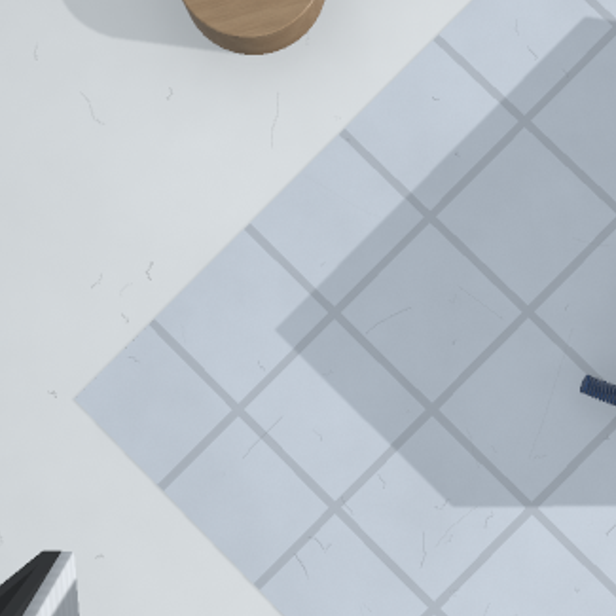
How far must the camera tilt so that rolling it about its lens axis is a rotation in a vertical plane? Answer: 85 degrees.
